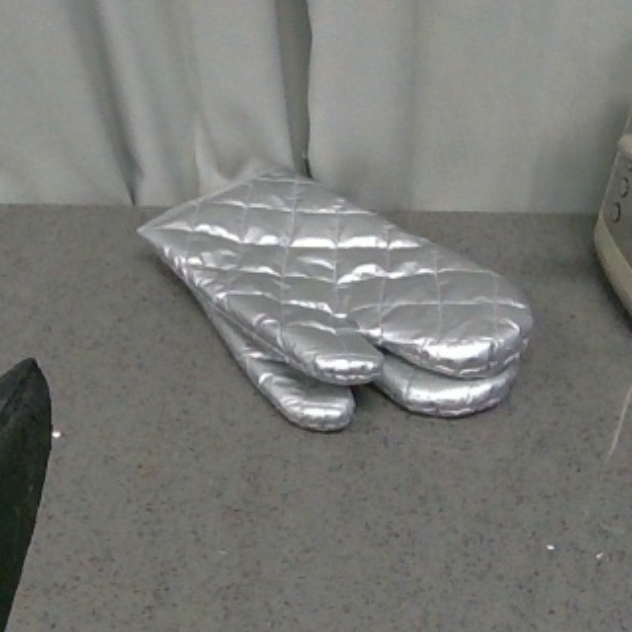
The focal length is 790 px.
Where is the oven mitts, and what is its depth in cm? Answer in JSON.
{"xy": [346, 303], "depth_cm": 52.8}
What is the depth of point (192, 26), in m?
0.593
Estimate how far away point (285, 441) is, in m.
0.464
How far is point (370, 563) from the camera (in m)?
0.395
